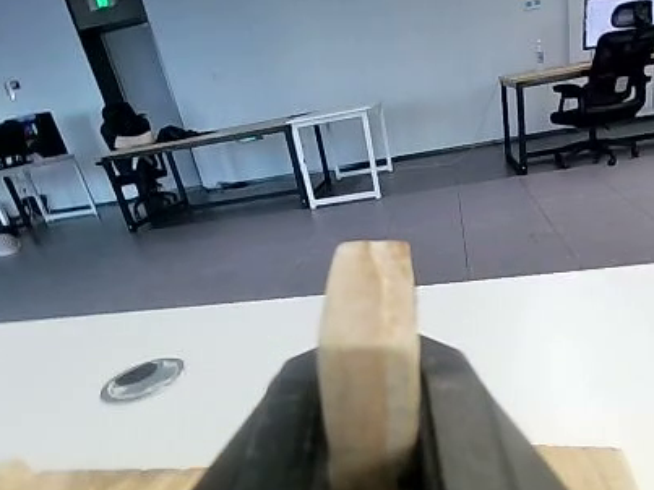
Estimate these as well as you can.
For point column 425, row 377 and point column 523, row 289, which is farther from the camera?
Point column 523, row 289 is more distant.

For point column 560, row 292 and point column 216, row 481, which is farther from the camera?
Point column 560, row 292 is more distant.

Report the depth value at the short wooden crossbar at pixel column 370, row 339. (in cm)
It's roughly 6.0 cm from the lens.

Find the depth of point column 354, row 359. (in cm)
Somewhere near 6.1 cm.

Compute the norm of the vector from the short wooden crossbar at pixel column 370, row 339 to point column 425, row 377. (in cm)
About 1.2 cm, straight-line.

